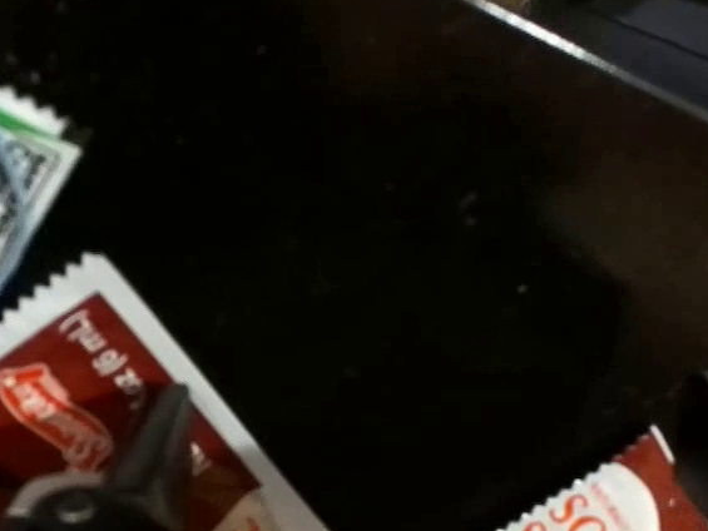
**Question:** Is the point at <82, 46> more remote from the camera than the point at <459, 322>? Return JSON.
**Answer:** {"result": false}

**Question:** Can you measure the point at <88, 428> to the dark red packet seen at <4, 416>? In mm, please. Return JSON.
**Answer:** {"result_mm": 14}

**Question:** Taking the dark red packet seen at <4, 416> as the reference, how far behind it is the point at <236, 516> in depth? In mm, please. Return JSON.
**Answer:** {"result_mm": 21}

**Question:** Give me the depth of the point at <88, 428>. In mm, please. Return JSON.
**Answer:** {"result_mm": 147}

